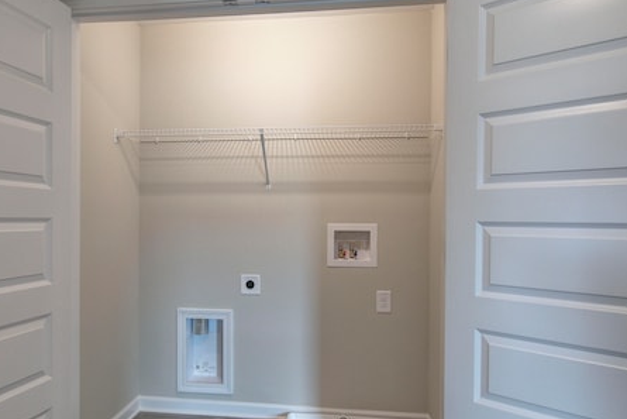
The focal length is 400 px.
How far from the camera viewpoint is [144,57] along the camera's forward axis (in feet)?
8.62

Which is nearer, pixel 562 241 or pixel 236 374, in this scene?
pixel 562 241

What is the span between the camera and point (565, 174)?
131 centimetres

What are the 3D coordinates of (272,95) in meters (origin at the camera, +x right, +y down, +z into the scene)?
(-0.27, -0.73, 2.58)

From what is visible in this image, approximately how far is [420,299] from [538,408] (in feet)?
3.94

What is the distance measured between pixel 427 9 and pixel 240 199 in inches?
64.2

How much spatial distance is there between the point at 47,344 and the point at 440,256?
1.91m

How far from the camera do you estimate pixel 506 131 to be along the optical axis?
4.57ft

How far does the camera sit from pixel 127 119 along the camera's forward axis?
248cm

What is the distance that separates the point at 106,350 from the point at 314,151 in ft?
5.64

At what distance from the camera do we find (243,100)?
8.49 feet

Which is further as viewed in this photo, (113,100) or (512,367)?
(113,100)

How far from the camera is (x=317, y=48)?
258cm

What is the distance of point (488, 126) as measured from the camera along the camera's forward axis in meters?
1.43

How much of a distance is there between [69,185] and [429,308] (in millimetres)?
2053

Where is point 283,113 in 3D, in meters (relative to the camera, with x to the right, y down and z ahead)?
(-0.20, -0.61, 2.58)

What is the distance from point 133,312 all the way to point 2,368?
1.28 metres

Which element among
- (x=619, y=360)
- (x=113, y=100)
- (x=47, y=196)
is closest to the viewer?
(x=619, y=360)

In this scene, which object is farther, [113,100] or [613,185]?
[113,100]

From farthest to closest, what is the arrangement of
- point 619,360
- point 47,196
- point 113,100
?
1. point 113,100
2. point 47,196
3. point 619,360

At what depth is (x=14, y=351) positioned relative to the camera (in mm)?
1290

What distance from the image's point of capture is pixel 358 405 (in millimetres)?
2517

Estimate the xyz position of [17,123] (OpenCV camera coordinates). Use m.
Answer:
(-1.04, -0.30, 1.33)
